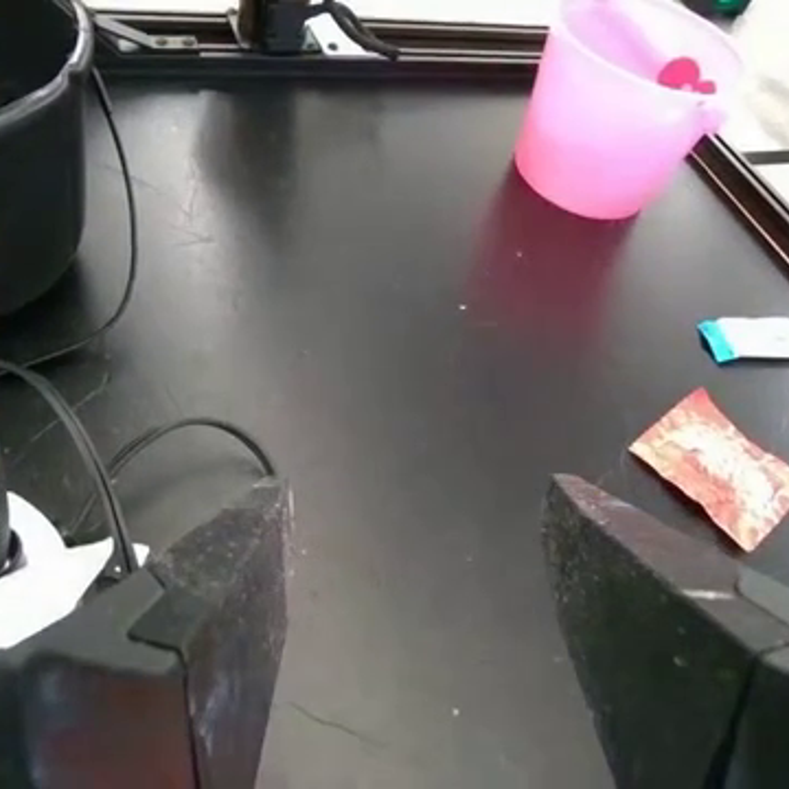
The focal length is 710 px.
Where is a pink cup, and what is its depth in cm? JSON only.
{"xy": [612, 128], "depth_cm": 47.9}
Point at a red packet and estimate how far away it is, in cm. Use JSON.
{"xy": [735, 478], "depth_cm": 41.2}
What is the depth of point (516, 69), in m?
0.652
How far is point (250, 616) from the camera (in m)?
0.078
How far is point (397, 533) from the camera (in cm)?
35.3
